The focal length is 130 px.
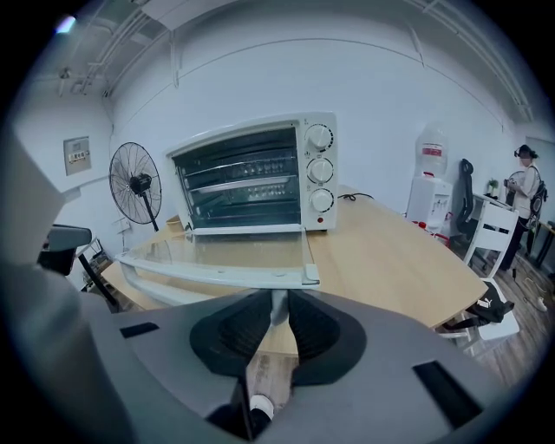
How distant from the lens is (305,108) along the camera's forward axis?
82.8cm

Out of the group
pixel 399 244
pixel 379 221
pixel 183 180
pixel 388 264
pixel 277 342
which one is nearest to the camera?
pixel 277 342

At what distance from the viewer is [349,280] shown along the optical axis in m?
0.187

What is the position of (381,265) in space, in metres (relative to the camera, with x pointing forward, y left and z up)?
(0.199, -0.190, -0.080)

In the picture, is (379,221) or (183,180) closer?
(183,180)

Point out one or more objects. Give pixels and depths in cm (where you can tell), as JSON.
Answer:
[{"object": "handle", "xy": [277, 305]}, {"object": "oven", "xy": [251, 173], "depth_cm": 29.9}, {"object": "glass door", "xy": [226, 252]}]

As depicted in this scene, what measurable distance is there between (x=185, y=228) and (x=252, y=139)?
1.018 ft

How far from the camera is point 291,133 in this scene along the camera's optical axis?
0.776 feet

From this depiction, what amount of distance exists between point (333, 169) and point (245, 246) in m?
0.249

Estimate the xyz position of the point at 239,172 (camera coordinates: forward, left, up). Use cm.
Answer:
(29.9, 9.5, 12.2)

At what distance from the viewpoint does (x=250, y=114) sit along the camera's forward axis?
887mm

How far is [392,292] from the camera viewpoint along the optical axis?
0.147 metres

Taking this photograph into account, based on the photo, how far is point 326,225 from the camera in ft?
0.947

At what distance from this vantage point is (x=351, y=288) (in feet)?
0.568

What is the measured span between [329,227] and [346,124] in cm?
105.1

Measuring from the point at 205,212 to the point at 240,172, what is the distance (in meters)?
0.199

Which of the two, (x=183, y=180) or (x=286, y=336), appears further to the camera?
(x=183, y=180)

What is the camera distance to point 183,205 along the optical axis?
1.057 feet
